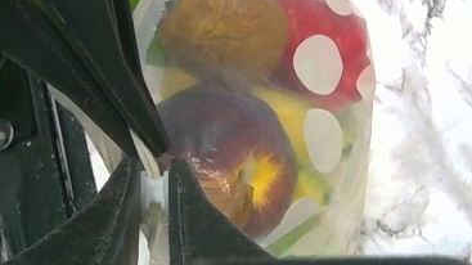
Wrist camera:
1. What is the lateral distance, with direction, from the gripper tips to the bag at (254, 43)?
1.5 inches to the right
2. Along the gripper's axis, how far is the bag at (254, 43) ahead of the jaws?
3.1 inches
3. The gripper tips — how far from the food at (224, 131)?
2.3 inches
